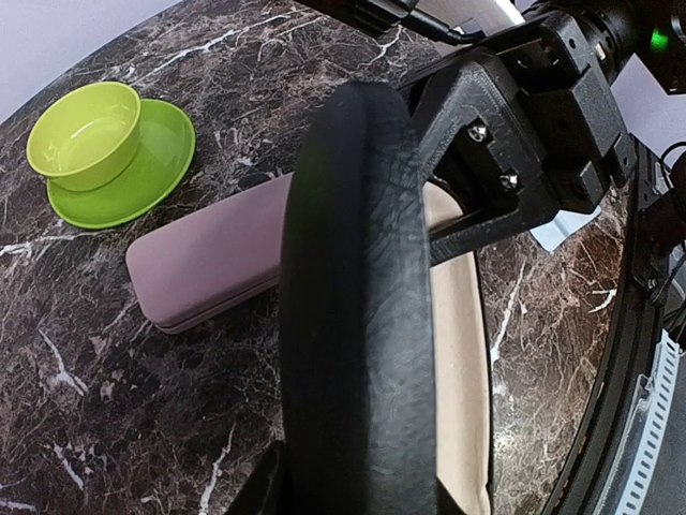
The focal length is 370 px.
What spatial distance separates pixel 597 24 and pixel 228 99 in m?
0.337

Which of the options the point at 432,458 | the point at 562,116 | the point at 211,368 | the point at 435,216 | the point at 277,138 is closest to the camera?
the point at 432,458

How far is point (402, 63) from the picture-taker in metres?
0.416

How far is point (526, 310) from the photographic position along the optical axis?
288mm

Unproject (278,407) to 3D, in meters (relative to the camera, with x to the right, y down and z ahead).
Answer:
(-0.038, 0.100, 0.234)

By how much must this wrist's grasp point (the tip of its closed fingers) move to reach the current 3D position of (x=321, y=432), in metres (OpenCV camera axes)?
(-0.004, -0.027, -0.040)

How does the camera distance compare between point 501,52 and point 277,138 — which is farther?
point 277,138

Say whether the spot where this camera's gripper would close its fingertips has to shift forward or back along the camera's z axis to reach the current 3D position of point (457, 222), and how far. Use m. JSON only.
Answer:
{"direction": "forward", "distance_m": 0.036}

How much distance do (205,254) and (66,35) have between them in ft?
1.394

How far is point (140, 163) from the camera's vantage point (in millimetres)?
297

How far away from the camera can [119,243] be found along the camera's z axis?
0.885 feet

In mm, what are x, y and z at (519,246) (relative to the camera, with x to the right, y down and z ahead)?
(173, -12, 315)

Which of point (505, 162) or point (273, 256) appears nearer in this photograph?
point (505, 162)

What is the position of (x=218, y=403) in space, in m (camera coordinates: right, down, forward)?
(-0.079, 0.099, 0.230)

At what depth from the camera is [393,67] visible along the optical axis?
409mm

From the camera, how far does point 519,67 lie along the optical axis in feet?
0.325

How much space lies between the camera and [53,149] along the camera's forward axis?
26.3 cm

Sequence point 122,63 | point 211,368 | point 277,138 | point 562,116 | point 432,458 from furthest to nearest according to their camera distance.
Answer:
point 122,63
point 277,138
point 211,368
point 562,116
point 432,458

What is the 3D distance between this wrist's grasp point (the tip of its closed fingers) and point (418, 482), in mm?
52

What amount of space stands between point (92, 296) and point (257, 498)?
255 millimetres

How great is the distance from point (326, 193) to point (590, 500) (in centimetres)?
35.0

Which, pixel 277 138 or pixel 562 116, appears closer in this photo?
pixel 562 116

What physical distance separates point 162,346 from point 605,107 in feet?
0.927

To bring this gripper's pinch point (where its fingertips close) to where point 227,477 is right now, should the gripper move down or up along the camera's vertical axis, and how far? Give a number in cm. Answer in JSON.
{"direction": "down", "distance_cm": 9.2}

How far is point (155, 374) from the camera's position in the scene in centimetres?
23.1

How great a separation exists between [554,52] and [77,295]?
329mm

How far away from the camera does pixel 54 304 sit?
23.9cm
